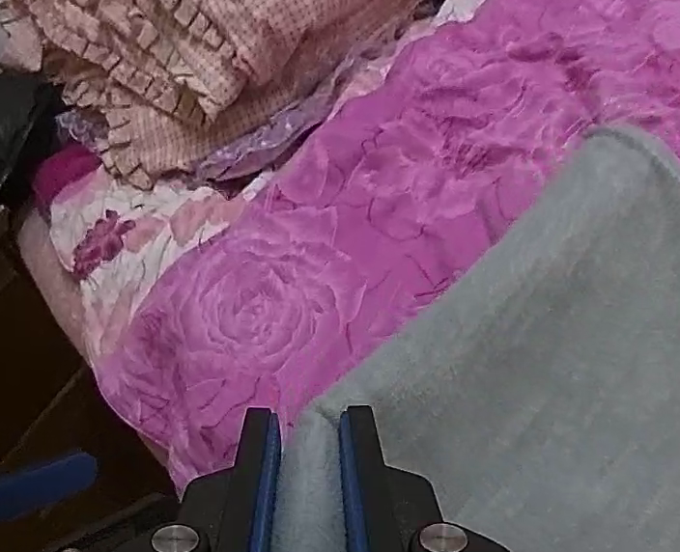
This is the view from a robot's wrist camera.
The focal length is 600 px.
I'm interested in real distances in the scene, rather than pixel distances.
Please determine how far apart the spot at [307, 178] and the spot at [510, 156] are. 12.2 cm.
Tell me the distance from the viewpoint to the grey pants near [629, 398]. 12.9 cm.
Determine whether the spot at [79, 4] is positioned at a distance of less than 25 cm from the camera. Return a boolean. False
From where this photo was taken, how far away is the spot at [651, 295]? 13.9 cm.
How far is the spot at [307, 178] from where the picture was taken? 35.8 cm.
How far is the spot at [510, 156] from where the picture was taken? 32.9 cm.
